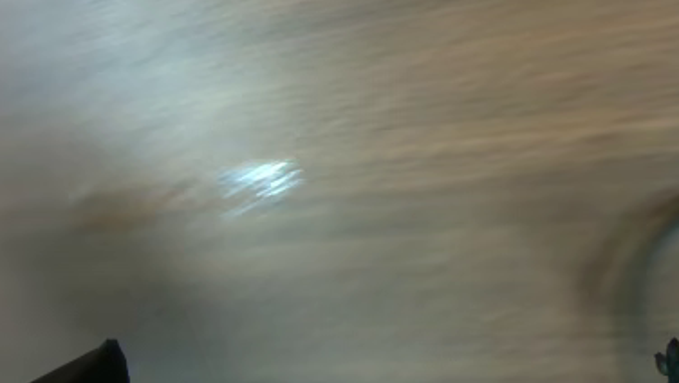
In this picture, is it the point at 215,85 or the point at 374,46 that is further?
the point at 215,85

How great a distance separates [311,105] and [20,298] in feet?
0.48

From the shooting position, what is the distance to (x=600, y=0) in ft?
0.52

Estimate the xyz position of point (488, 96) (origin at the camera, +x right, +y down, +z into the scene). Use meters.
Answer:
(0.046, -0.029, 0.174)

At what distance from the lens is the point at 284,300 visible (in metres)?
0.21

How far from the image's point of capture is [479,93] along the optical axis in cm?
17.5

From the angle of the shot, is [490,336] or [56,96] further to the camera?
[56,96]

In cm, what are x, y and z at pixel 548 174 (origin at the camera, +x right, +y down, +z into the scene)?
(6.4, -0.5, 17.3)

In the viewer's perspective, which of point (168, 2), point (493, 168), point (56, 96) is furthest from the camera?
point (56, 96)

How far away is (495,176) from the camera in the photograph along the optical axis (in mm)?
178

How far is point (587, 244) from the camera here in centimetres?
17.3

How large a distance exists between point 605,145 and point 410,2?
7.3 centimetres

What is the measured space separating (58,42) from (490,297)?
176mm

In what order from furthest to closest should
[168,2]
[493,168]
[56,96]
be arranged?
[56,96] → [168,2] → [493,168]

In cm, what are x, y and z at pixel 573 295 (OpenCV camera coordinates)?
(7.3, 3.3, 17.7)

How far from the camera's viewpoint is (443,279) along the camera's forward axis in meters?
0.19

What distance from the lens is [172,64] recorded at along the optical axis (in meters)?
0.21

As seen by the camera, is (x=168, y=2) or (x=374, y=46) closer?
(x=374, y=46)

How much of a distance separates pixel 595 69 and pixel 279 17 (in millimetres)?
101

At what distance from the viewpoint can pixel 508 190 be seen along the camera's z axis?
17.8 cm

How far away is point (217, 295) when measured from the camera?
0.22 m

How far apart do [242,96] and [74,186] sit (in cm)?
7.8
